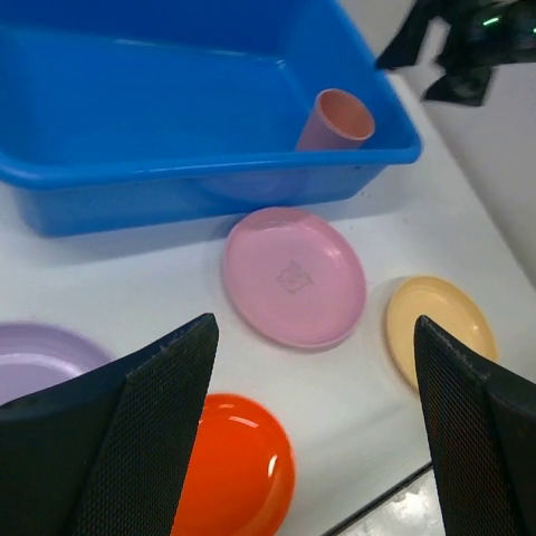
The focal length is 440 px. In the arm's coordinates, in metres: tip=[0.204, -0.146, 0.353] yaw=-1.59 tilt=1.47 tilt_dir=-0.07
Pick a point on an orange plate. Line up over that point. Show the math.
Orange plate: pixel (237, 491)
Where the gripper would land: (152, 467)
Error right in the picture ≈ 0.081 m
Error up in the picture ≈ -0.016 m
Picture right, in the arm's axes = (cos(yaw), sin(yaw)) = (cos(-1.59), sin(-1.59)) = (-0.019, -1.000)
Picture up, in the arm's axes = (-sin(yaw), cos(yaw)) = (1.000, -0.019)
Move = error right · picture right + error up · picture up = 0.081 · (-0.019, -1.000) + (-0.016) · (1.000, -0.019) = (-0.018, -0.081) m
Goal = tip + move = (0.204, -0.146) + (-0.018, -0.081) = (0.186, -0.227) m
Length of the move = √((-0.018)² + (-0.081)²) = 0.083 m
Lined up before moving (within 0.02 m)? 0.083 ≥ 0.02, so no
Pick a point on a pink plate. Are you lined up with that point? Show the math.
Pink plate: pixel (294, 279)
Where the gripper would land: (152, 467)
Error right in the picture ≈ 0.124 m
Error up in the picture ≈ 0.238 m
Picture right, in the arm's axes = (cos(yaw), sin(yaw)) = (cos(-1.59), sin(-1.59)) = (-0.019, -1.000)
Picture up, in the arm's axes = (-sin(yaw), cos(yaw)) = (1.000, -0.019)
Move = error right · picture right + error up · picture up = 0.124 · (-0.019, -1.000) + 0.238 · (1.000, -0.019) = (0.236, -0.129) m
Goal = tip + move = (0.204, -0.146) + (0.236, -0.129) = (0.440, -0.275) m
Length of the move = √(0.236² + (-0.129)²) = 0.269 m
Lined up (within 0.02 m)? 0.269 ≥ 0.02, so no
